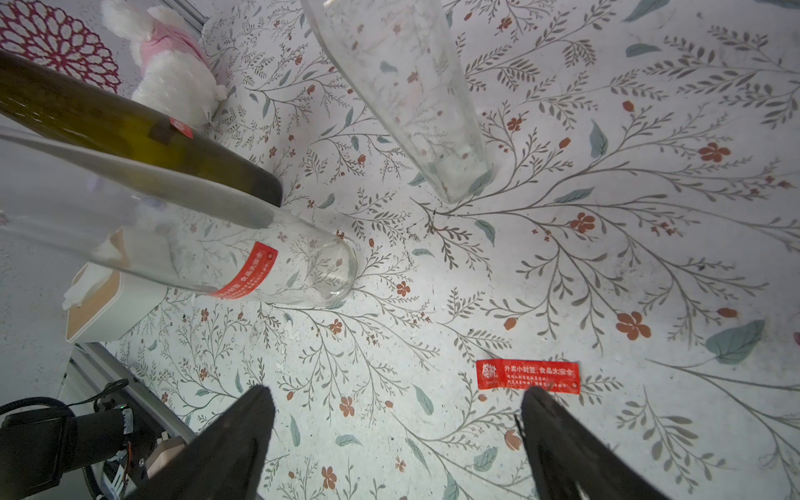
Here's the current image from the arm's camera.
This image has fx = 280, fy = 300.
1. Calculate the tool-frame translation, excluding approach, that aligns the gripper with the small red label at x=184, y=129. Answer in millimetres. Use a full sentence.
The alignment correction needed for the small red label at x=184, y=129 in the end effector's frame is 226 millimetres to the left and 58 millimetres up.
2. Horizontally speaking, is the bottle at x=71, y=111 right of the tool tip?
no
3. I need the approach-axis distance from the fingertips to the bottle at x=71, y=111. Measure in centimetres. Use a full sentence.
Along the tool axis, the bottle at x=71, y=111 sits beyond the tool tip by 18.7 centimetres.
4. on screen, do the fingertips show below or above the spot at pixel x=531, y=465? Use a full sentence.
The fingertips appear above the spot at pixel x=531, y=465 in the image.
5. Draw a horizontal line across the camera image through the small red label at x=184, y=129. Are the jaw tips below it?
Yes.
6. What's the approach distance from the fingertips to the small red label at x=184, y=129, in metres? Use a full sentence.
For the fingertips to be even with the small red label at x=184, y=129, the arm must advance 0.250 metres.
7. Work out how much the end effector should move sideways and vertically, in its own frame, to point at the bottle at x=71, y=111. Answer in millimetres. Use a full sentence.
Aligning the claw with the bottle at x=71, y=111 in the gripper frame takes 272 millimetres to the left and 76 millimetres up.
